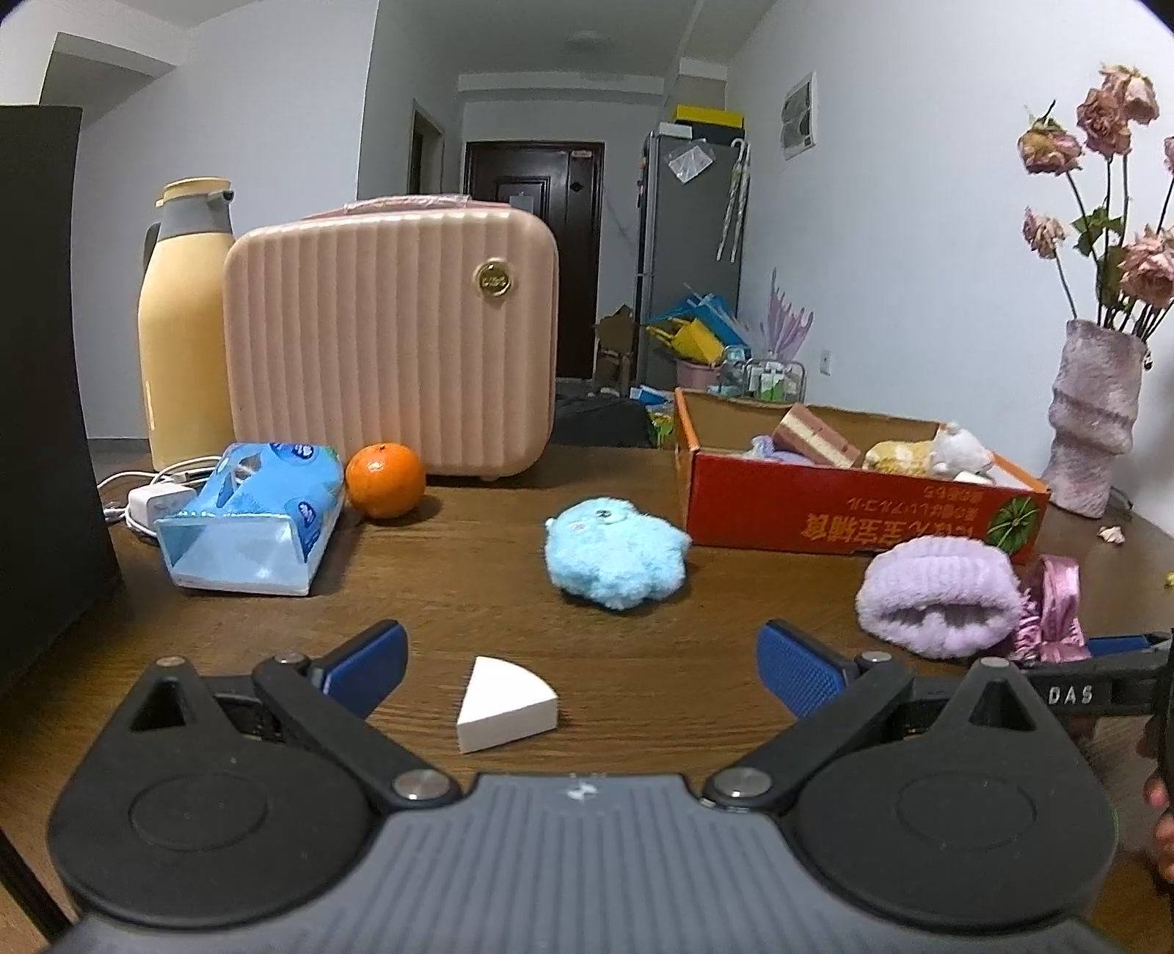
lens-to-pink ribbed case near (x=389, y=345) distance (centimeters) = 41.8
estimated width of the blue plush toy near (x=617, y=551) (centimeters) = 8.5
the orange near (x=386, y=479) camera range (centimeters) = 38.6
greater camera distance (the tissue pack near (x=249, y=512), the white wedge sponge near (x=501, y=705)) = tissue pack
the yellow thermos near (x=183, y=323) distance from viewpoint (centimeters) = 40.9
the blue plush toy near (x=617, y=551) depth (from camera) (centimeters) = 31.2
